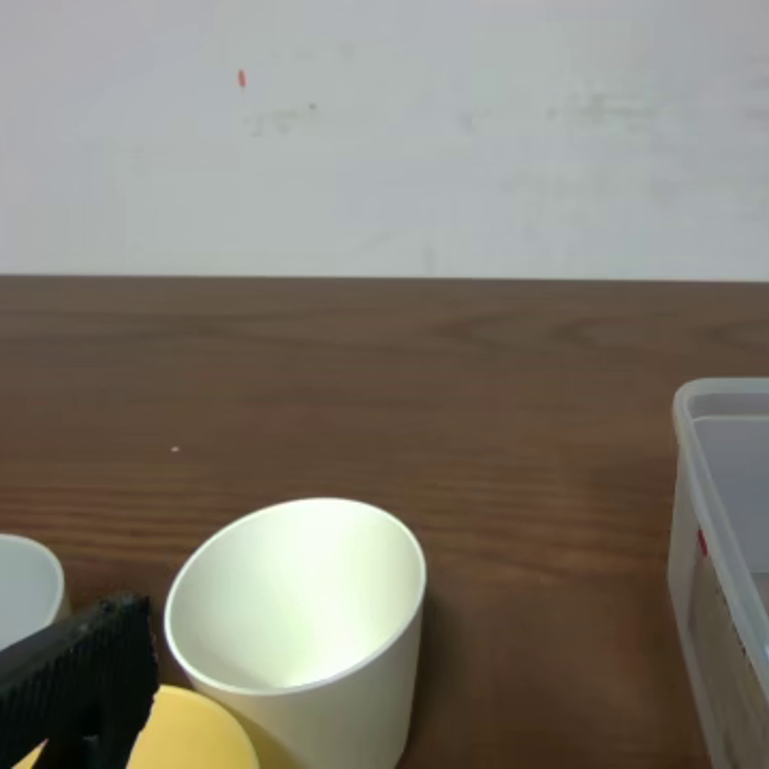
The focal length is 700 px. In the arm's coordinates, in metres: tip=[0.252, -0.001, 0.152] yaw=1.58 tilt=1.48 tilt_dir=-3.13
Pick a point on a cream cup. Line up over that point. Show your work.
Cream cup: pixel (304, 622)
Where the gripper would land: below the picture
Error right in the picture ≈ -0.061 m
Error up in the picture ≈ 0.107 m
Picture right, in the arm's axes = (cos(yaw), sin(yaw)) = (cos(1.58), sin(1.58)) = (-0.009, 1.000)
Picture up, in the arm's axes = (-sin(yaw), cos(yaw)) = (-1.000, -0.009)
Move = error right × picture right + error up × picture up = -0.061 × (-0.009, 1.000) + 0.107 × (-1.000, -0.009) = (-0.106, -0.062) m
Goal = tip + move = (0.252, -0.001) + (-0.106, -0.062) = (0.146, -0.063) m
Distance to move = √((-0.106)² + (-0.062)²) = 0.123 m
Lined up before the move (within 0.02 m)? 0.123 ≥ 0.02, so no
